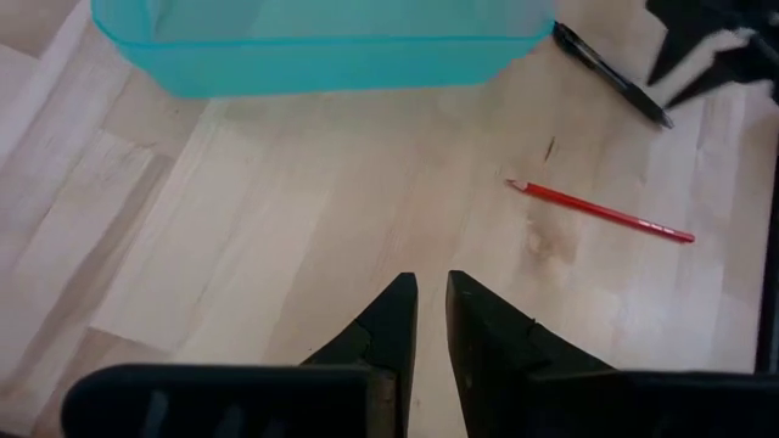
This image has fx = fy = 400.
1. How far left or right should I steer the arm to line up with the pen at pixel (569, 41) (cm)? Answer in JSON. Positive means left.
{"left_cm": -13.9}
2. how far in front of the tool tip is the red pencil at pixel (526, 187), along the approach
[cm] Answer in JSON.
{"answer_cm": 19.9}
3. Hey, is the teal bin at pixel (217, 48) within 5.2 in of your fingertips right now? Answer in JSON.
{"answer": false}
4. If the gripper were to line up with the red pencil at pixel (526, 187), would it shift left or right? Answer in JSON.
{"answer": "right"}
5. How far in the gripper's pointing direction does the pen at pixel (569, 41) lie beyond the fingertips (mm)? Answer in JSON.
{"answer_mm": 271}
